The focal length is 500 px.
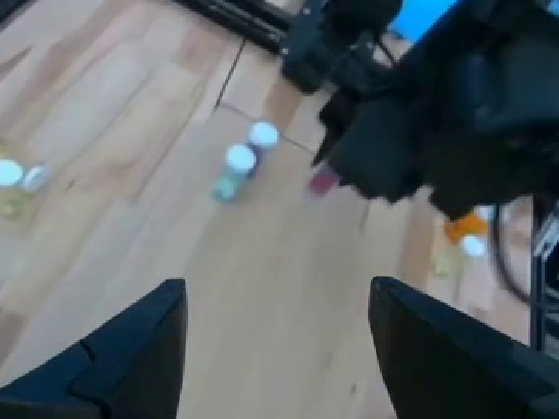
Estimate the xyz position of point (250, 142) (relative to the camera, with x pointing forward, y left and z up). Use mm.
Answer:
(478, 29, 64)

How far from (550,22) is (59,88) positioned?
473 millimetres

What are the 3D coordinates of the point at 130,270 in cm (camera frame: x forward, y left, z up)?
(41.8, 12.9, -5.2)

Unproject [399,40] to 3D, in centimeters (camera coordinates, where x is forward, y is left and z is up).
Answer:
(83.8, -19.4, 27.6)

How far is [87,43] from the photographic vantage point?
58.6 cm

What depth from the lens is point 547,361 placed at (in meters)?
0.072

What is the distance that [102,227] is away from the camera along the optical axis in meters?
0.477

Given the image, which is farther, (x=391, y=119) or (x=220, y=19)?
(x=220, y=19)

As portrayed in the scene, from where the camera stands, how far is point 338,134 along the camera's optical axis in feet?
1.300

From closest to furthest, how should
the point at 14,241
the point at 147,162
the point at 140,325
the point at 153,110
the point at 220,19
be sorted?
the point at 140,325, the point at 14,241, the point at 147,162, the point at 153,110, the point at 220,19

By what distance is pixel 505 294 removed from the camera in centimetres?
63.4

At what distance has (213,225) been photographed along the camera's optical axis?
474mm

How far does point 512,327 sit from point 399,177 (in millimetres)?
374

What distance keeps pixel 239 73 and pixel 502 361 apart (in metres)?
0.626

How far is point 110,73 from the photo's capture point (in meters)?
0.577

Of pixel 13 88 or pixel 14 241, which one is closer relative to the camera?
pixel 14 241

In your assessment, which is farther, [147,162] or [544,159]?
[147,162]

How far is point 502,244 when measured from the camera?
67.0 centimetres

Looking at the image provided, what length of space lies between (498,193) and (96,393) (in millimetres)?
267

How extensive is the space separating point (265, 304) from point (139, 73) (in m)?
0.328

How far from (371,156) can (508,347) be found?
26.8 centimetres

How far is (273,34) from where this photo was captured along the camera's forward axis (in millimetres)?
703

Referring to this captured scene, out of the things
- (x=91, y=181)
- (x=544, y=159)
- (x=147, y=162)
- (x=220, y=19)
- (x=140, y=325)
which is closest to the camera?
(x=140, y=325)
